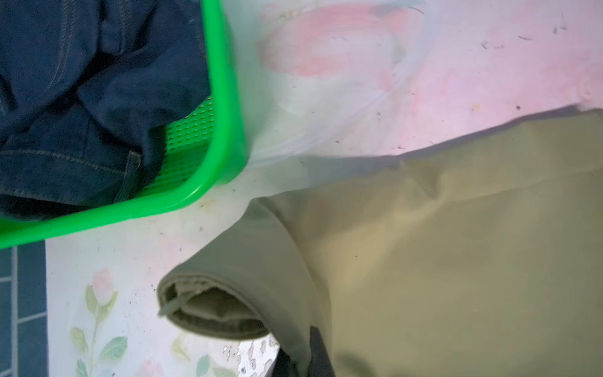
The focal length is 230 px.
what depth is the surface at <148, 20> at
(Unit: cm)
roughly 25.2 cm

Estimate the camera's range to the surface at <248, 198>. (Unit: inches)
roughly 10.4 in

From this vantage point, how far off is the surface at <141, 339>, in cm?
roughly 28.0 cm

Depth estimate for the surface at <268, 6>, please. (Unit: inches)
roughly 11.0 in

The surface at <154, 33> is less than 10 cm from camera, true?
no

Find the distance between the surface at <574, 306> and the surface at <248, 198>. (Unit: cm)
roughly 30.1 cm

